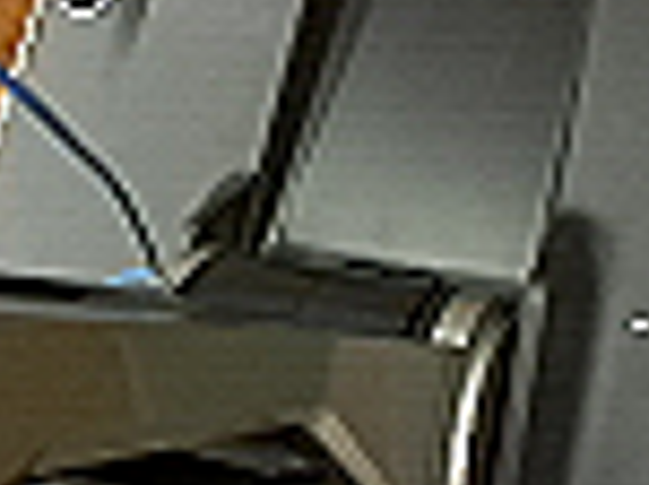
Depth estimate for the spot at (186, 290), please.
39.0cm
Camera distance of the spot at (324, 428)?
26.0cm
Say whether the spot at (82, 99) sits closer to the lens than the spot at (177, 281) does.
no
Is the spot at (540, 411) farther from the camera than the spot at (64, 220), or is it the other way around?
the spot at (64, 220)
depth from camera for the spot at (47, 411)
16.8cm
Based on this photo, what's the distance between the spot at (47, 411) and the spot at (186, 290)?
22.3cm
